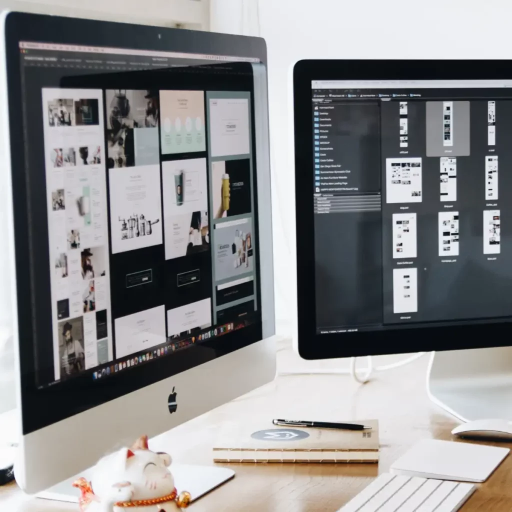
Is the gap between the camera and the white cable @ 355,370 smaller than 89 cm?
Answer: Nope
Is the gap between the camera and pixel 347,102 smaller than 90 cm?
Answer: Nope
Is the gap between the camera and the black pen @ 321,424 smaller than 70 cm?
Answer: Nope
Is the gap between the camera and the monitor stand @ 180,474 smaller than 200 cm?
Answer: Yep
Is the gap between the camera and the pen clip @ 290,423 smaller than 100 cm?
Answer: Nope
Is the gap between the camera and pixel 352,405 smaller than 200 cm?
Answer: Yep
